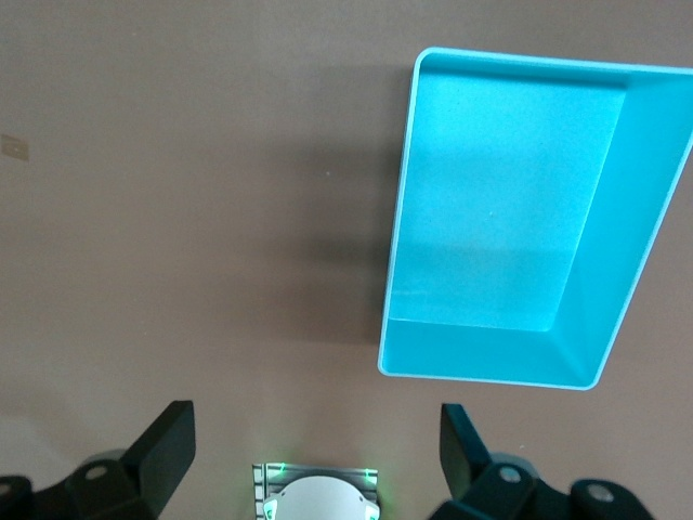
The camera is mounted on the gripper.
The bin at x=623, y=239 sits 42 cm from the camera.
From where the picture was taken, the point at x=473, y=410 is about 60 cm away.
The direct distance between the bin at x=623, y=239 and the point at x=572, y=141 works out to 12 cm.
